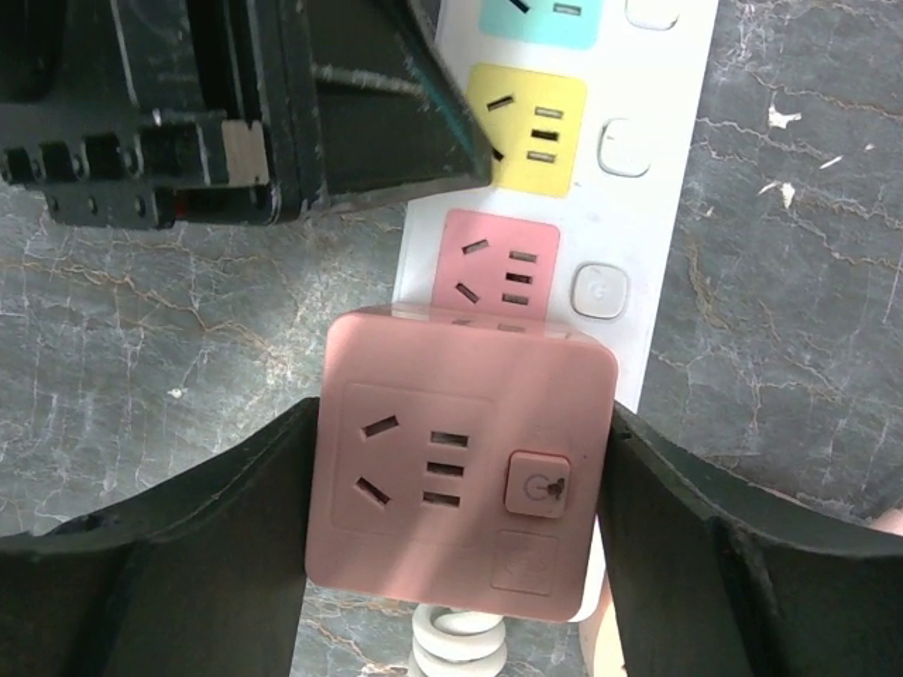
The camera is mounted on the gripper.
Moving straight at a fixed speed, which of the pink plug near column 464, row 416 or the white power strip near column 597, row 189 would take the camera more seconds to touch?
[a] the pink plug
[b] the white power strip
b

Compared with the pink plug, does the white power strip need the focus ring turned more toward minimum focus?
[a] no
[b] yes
a

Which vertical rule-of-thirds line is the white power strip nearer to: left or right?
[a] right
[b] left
a

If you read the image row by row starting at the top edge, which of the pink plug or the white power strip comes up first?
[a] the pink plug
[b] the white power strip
b

